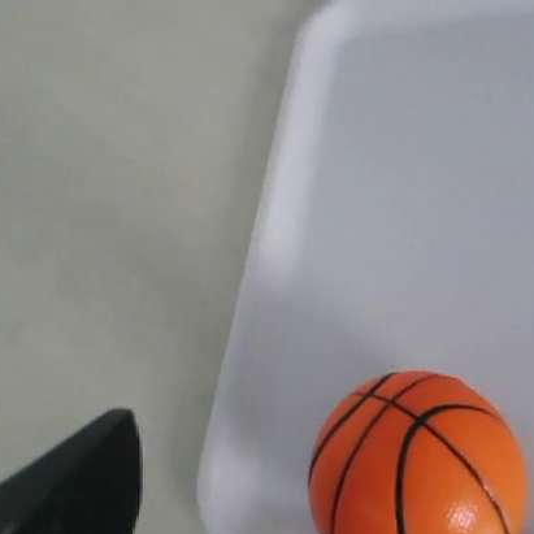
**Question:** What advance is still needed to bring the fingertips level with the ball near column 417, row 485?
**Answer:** About 19 mm.

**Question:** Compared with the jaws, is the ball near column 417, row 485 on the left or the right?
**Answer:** Right.

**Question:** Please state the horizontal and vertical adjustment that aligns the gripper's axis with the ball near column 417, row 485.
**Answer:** Right 13 mm / down 21 mm.

